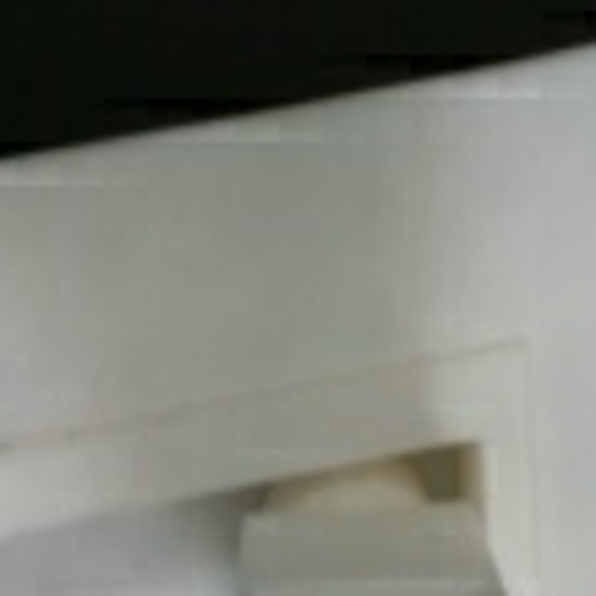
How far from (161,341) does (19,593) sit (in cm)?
4.7

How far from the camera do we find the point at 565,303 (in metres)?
0.113

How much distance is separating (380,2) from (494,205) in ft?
0.112

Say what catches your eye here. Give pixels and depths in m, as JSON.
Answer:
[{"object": "tabletop", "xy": [41, 396], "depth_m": 0.114}]

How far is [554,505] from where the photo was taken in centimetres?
11.5

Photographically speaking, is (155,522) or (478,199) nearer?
(478,199)

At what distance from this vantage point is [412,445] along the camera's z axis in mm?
114

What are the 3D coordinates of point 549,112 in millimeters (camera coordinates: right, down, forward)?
(32, -13, 111)

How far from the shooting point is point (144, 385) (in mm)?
114

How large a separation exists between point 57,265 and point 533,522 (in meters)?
0.066

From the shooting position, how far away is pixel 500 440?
11.4 centimetres

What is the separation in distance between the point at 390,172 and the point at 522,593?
0.121 ft

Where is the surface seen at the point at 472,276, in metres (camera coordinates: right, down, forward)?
(0.023, -0.002, 0.112)

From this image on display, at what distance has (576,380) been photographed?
11.3 cm

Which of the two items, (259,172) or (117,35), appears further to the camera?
(117,35)

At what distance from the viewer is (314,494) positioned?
119 mm

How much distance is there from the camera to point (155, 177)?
0.112m
